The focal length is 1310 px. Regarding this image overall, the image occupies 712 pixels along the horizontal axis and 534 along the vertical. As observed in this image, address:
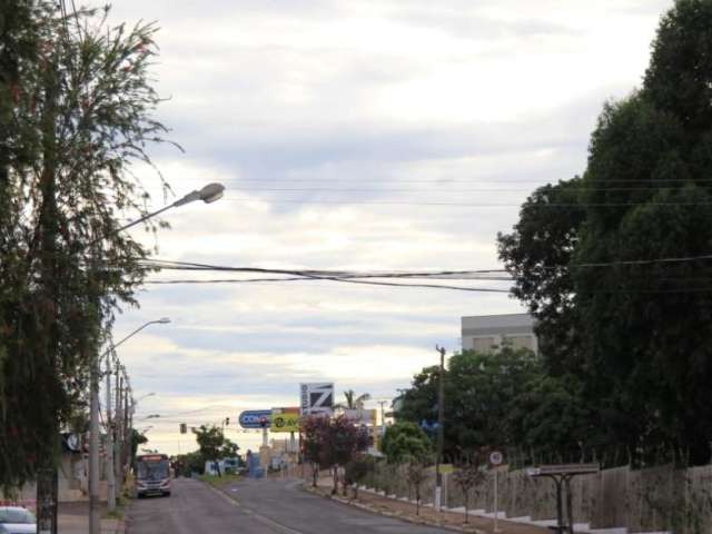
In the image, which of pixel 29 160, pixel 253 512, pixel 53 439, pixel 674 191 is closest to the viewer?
pixel 29 160

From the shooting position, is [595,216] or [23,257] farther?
[595,216]

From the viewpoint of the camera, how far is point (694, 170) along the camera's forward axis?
3528 centimetres

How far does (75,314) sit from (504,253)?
33837mm

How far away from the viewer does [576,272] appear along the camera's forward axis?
38156 mm

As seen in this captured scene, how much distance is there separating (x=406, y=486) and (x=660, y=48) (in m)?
41.1

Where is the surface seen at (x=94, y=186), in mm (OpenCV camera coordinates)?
(-3402, -1047, 17031)

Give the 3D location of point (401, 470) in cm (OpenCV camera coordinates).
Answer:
(257, 1157, 7475)

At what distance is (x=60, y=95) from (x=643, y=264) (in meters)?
21.4

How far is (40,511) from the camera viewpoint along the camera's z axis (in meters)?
23.1

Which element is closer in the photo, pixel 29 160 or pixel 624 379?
pixel 29 160

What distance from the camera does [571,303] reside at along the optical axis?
4797 cm

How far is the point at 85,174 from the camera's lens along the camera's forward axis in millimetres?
16828

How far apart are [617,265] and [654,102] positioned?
5000mm

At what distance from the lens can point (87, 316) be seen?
53.9ft

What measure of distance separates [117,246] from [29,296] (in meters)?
2.40

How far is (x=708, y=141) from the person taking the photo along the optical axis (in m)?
35.1

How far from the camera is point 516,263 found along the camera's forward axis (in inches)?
1932

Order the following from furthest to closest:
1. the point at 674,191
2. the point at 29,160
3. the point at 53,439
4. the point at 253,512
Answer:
1. the point at 253,512
2. the point at 674,191
3. the point at 53,439
4. the point at 29,160

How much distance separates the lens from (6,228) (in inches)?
587

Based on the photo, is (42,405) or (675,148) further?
(675,148)

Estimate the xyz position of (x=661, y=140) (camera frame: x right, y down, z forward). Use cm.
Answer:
(831, -344, 3569)

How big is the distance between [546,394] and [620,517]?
14741mm
